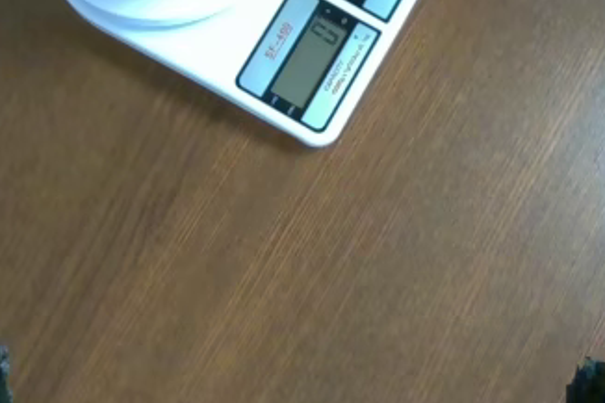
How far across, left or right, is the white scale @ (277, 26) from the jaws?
Left 10 millimeters
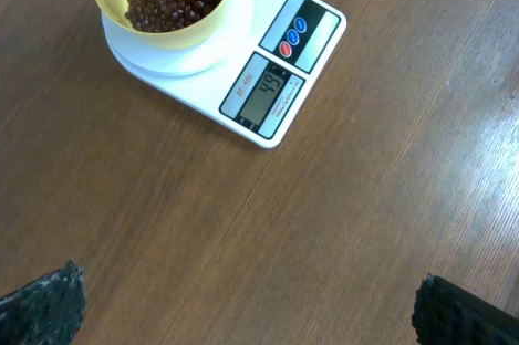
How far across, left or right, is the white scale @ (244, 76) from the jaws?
Left 10 millimeters
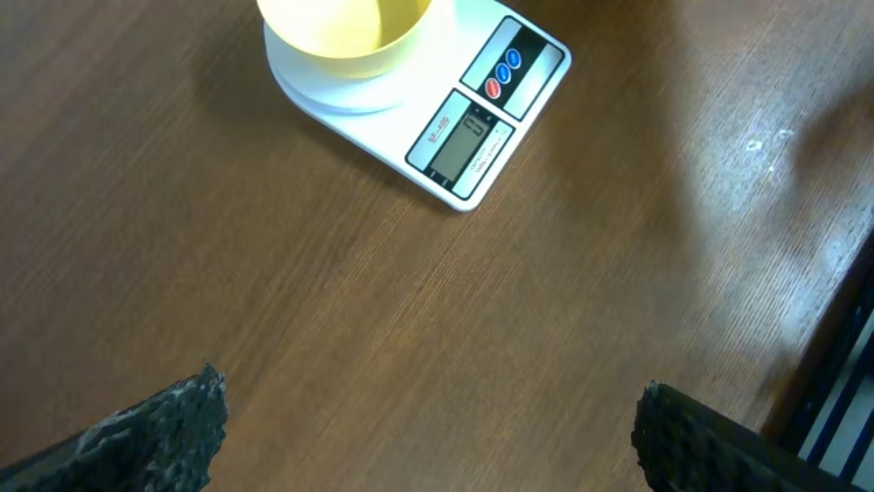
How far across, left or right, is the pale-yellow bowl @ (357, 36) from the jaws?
Left 58 millimeters
